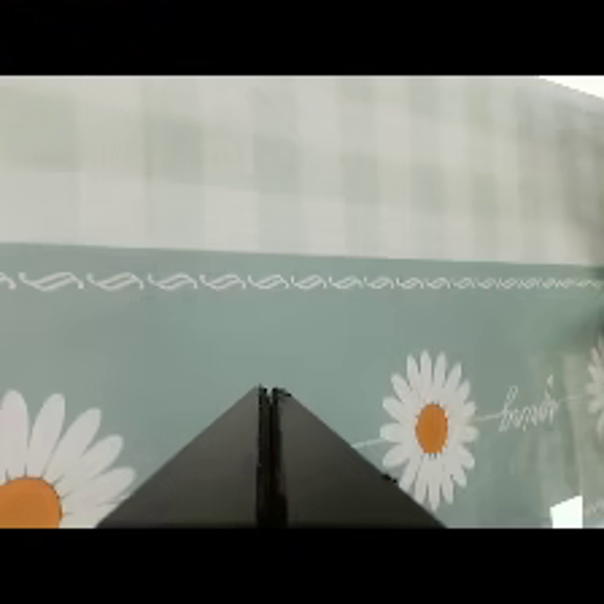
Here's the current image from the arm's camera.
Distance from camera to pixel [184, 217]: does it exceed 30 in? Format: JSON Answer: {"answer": false}
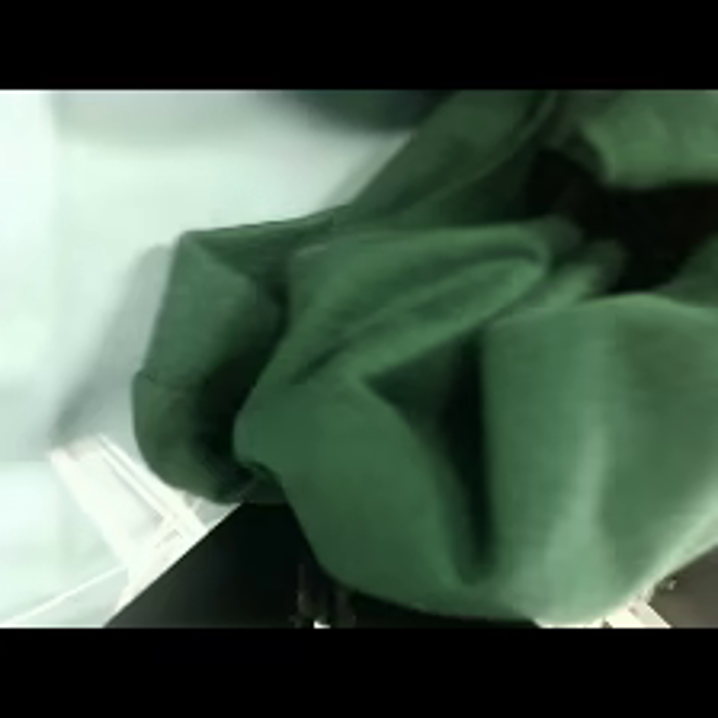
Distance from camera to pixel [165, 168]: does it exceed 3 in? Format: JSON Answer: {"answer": true}
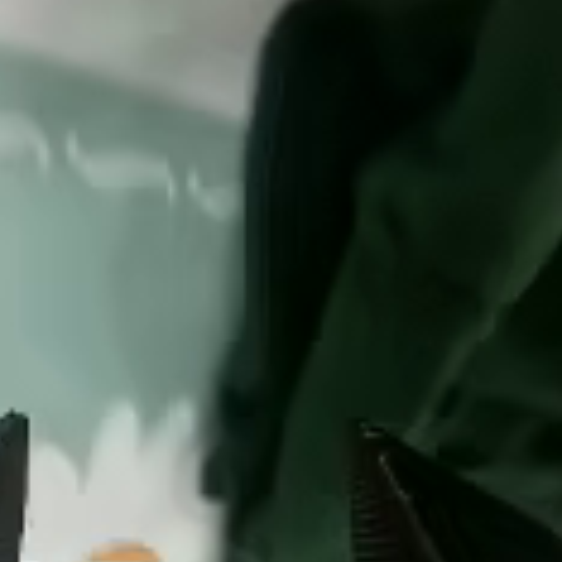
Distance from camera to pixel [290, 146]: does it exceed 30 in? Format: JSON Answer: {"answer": false}
